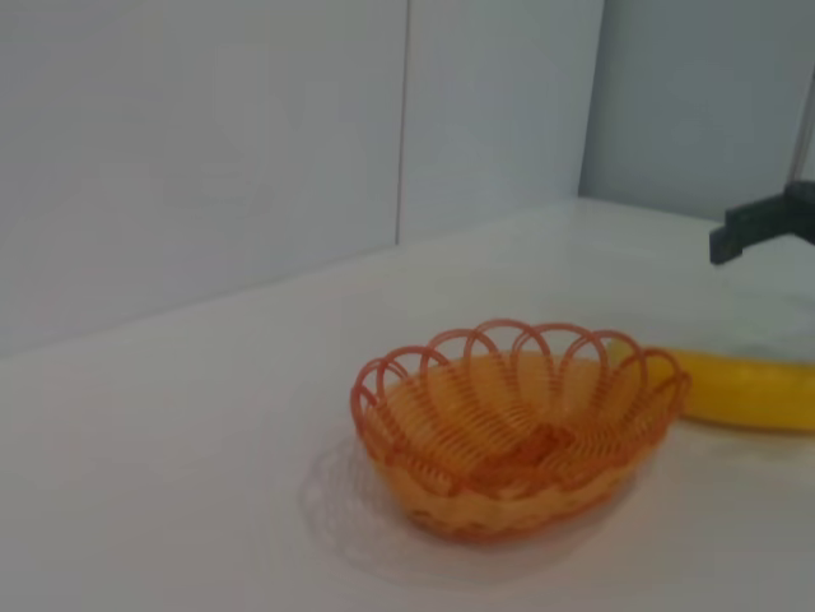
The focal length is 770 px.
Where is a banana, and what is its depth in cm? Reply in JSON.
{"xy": [751, 389], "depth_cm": 42.0}
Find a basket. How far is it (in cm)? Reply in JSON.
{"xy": [510, 490], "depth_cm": 29.1}
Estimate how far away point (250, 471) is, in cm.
36.2
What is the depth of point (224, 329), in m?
0.52
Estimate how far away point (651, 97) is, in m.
0.98
